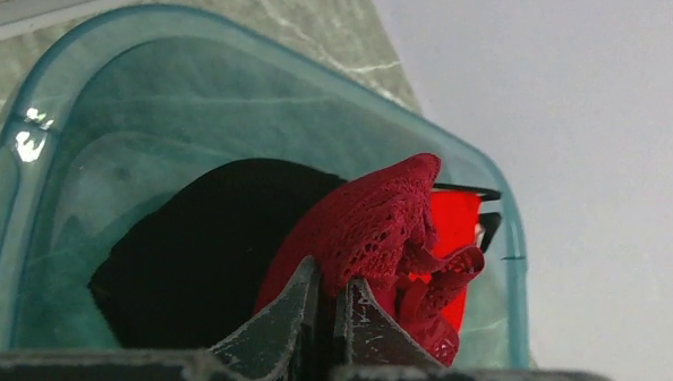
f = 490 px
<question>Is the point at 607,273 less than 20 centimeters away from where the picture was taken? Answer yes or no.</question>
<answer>no</answer>
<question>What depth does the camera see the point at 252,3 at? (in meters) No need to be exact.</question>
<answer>about 0.36 meters</answer>
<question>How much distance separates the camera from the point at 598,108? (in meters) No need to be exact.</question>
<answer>about 0.40 meters</answer>
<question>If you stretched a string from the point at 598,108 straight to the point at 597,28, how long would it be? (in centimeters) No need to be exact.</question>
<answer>about 6 centimeters</answer>
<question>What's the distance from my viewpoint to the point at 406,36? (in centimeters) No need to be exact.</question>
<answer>about 47 centimeters</answer>
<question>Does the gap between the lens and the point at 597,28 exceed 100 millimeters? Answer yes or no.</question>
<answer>yes</answer>
